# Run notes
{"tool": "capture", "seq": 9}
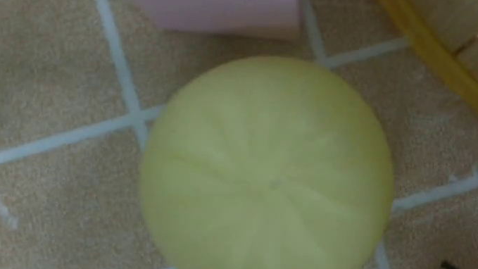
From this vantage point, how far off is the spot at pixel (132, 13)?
around 7 in
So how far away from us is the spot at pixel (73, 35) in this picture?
around 7 in
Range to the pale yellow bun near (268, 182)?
around 5 in
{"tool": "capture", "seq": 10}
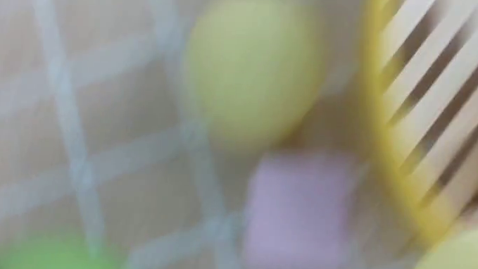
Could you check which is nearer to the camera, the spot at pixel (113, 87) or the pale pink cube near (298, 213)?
the pale pink cube near (298, 213)
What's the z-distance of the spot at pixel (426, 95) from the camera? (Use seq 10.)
around 9 in
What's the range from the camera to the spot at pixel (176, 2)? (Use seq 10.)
around 11 in
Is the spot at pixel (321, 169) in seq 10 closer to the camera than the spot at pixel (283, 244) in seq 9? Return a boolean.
false
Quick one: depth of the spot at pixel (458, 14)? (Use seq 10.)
around 10 in
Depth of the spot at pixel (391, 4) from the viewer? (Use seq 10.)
around 8 in
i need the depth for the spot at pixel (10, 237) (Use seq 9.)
around 6 in
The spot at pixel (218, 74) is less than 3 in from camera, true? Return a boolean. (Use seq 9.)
false
